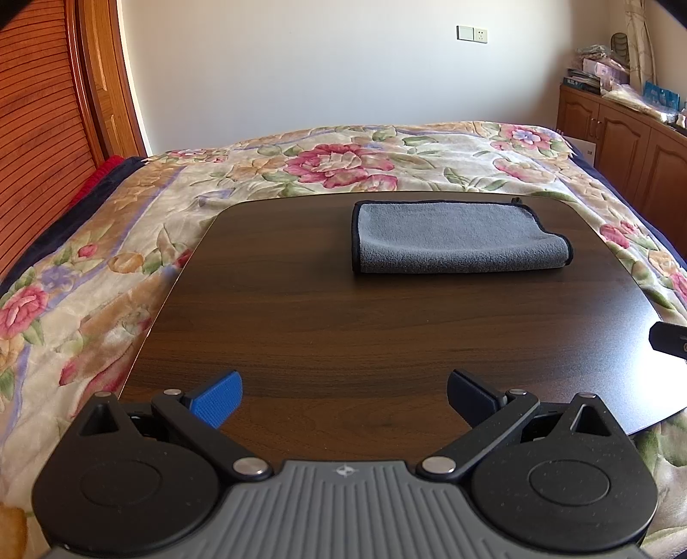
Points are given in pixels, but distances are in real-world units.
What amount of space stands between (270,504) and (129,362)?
362 mm

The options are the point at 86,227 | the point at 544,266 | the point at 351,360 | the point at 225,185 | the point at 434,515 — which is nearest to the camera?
the point at 434,515

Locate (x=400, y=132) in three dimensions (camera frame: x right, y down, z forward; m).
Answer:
(0.162, -0.491, 0.853)

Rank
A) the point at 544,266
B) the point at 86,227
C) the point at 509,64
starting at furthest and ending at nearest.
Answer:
the point at 509,64 > the point at 86,227 > the point at 544,266

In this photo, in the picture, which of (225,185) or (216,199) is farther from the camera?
(225,185)

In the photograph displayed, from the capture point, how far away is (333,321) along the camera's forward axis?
32.3cm

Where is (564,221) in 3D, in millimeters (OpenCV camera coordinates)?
(384, -134, 456)

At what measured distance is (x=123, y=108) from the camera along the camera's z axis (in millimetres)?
1229

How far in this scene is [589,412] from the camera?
0.073m

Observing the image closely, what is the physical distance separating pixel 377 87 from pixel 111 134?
1.447 m

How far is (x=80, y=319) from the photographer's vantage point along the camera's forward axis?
13.70 inches

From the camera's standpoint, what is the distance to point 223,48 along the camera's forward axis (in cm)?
121.4

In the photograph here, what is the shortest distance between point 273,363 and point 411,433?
139 millimetres

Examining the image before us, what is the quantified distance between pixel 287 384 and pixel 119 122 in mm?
1854

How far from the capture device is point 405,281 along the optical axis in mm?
360

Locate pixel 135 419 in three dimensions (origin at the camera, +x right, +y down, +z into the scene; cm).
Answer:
(-6.6, 3.8, 7.8)

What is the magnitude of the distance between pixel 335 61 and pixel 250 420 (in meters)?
1.686

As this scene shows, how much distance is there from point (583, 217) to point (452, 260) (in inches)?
14.78

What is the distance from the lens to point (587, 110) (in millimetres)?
1085

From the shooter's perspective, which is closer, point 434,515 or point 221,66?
point 434,515

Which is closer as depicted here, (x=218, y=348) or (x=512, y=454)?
(x=512, y=454)

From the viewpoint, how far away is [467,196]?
51.7 cm

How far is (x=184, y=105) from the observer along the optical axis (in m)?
1.410
